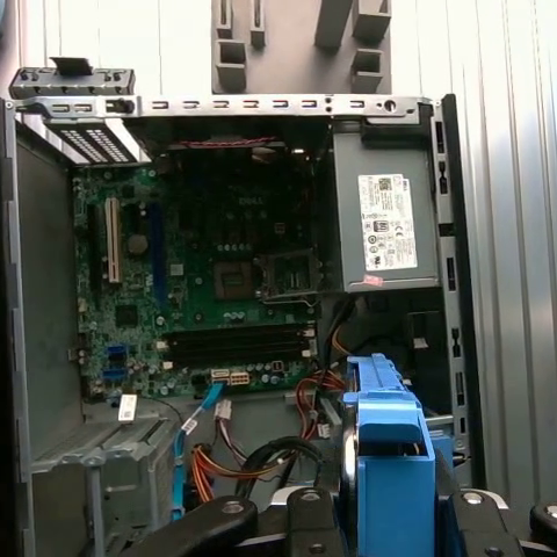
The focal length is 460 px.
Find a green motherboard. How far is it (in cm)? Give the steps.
Location: (195, 260)
Endpoints: (77, 278), (316, 269)
Size in the image = √((316 - 77)² + (278 - 269)²) = 239 px
True size ≈ 24.4 cm
Depth = focal length · true size / size in the image = 460 · 24.4 / 239 = 47.0 cm
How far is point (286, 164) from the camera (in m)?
0.473
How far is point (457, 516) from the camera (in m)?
0.102
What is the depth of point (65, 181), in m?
0.461
